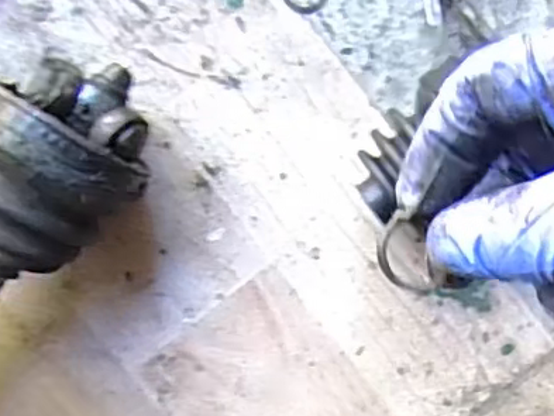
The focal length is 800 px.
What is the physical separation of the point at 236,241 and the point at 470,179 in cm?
22.7

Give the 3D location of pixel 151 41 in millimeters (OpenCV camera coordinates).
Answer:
(-69, -91, 444)

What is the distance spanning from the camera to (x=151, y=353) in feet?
1.50

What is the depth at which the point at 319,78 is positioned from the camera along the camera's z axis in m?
0.45

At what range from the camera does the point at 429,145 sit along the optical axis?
9.43 inches

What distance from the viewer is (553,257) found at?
20.8 cm

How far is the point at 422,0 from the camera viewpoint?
443mm

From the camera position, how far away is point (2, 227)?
1.235ft

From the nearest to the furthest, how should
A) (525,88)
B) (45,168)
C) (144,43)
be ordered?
(525,88), (45,168), (144,43)

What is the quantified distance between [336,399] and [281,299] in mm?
66

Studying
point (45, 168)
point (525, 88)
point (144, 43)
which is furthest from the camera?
point (144, 43)

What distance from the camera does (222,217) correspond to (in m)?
0.45

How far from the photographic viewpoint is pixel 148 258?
0.45 metres

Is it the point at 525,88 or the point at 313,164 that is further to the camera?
the point at 313,164

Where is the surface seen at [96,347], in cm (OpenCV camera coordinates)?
(-9.9, 7.7, 45.5)

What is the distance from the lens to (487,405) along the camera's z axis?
18.08 inches

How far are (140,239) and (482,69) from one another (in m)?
0.27

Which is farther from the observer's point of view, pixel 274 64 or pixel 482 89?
pixel 274 64

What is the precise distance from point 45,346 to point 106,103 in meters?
0.14

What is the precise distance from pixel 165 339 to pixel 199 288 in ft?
0.11

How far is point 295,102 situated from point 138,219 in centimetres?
10.8

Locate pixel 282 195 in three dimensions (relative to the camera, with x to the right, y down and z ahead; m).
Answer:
(0.003, -0.007, 0.451)

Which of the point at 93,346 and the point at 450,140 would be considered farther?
the point at 93,346
